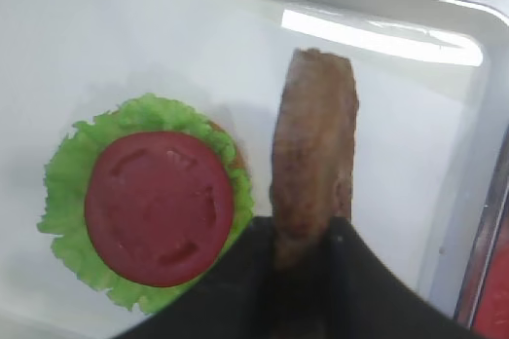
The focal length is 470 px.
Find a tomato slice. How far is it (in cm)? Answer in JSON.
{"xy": [159, 202], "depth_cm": 25.2}
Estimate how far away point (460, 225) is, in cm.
25.8
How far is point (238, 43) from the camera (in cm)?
27.3
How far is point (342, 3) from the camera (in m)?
0.263
